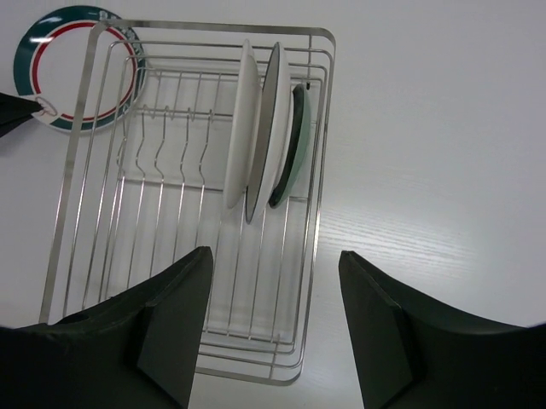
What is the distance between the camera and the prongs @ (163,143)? 0.503 meters.
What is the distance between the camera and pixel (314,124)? 0.484 meters.
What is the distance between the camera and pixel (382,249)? 0.456 meters.
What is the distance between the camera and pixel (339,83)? 0.486 meters.
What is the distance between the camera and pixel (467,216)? 0.450 meters.
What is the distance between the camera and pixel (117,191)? 0.503 meters.
